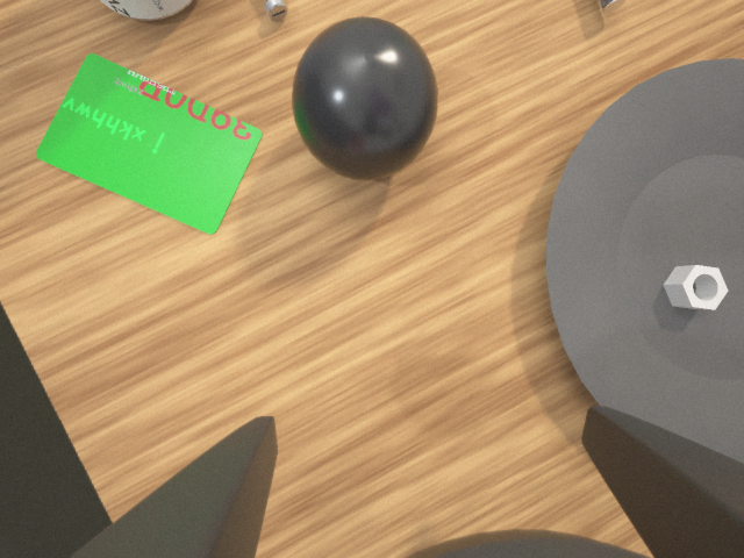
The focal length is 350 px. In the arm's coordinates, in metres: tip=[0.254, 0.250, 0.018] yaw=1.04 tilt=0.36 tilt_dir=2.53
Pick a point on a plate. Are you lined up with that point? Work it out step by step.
Plate: pixel (634, 236)
Going straight down, the gripper lands at: (404, 383)
Gap right in the image: about 0.112 m
Gap up in the image: about 0.068 m
Image right, in the arm's axes = (cos(yaw), sin(yaw)) = (cos(1.04), sin(1.04)) = (0.506, 0.862)
Image up, in the arm's axes = (-sin(yaw), cos(yaw)) = (-0.862, 0.506)
Move = gap right * image right + gap up * image up = 0.112 * (0.506, 0.862) + 0.068 * (-0.862, 0.506) = (-0.002, 0.131) m
New position = tip + move = (0.254, 0.250) + (-0.002, 0.131) = (0.252, 0.381) m
Distance to move = sqrt((-0.002)^2 + 0.131^2) = 0.131 m
Lined up (within 0.02 m)? 0.131 >= 0.02, so no
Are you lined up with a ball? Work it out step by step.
Ball: pixel (364, 98)
Going straight down, the gripper lands at: (404, 383)
Gap right in the image: about -0.020 m
Gap up in the image: about 0.104 m
Image right, in the arm's axes = (cos(yaw), sin(yaw)) = (cos(1.04), sin(1.04)) = (0.506, 0.862)
Image up, in the arm's axes = (-sin(yaw), cos(yaw)) = (-0.862, 0.506)
Move = gap right * image right + gap up * image up = -0.020 * (0.506, 0.862) + 0.104 * (-0.862, 0.506) = (-0.100, 0.035) m
New position = tip + move = (0.254, 0.250) + (-0.100, 0.035) = (0.154, 0.285) m
Distance to move = sqrt((-0.100)^2 + 0.035^2) = 0.106 m
Lined up (within 0.02 m)? 0.106 >= 0.02, so no
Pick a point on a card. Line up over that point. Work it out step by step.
Card: pixel (149, 144)
Going straight down, the gripper lands at: (404, 383)
Gap right in the image: about -0.115 m
Gap up in the image: about 0.111 m
Image right, in the arm's axes = (cos(yaw), sin(yaw)) = (cos(1.04), sin(1.04)) = (0.506, 0.862)
Image up, in the arm's axes = (-sin(yaw), cos(yaw)) = (-0.862, 0.506)
Move = gap right * image right + gap up * image up = -0.115 * (0.506, 0.862) + 0.111 * (-0.862, 0.506) = (-0.154, -0.043) m
New position = tip + move = (0.254, 0.250) + (-0.154, -0.043) = (0.100, 0.207) m
Distance to move = sqrt((-0.154)^2 + (-0.043)^2) = 0.160 m
Lined up to begin with (within 0.02 m)? 0.160 >= 0.02, so no
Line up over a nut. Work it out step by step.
Nut: pixel (703, 284)
Going straight down, the gripper lands at: (404, 383)
Gap right in the image: about 0.142 m
Gap up in the image: about 0.044 m
Image right, in the arm's axes = (cos(yaw), sin(yaw)) = (cos(1.04), sin(1.04)) = (0.506, 0.862)
Image up, in the arm's axes = (-sin(yaw), cos(yaw)) = (-0.862, 0.506)
Move = gap right * image right + gap up * image up = 0.142 * (0.506, 0.862) + 0.044 * (-0.862, 0.506) = (0.034, 0.145) m
New position = tip + move = (0.254, 0.250) + (0.034, 0.145) = (0.288, 0.395) m
Distance to move = sqrt(0.034^2 + 0.145^2) = 0.149 m
Lined up to begin with (within 0.02 m)? 0.149 >= 0.02, so no
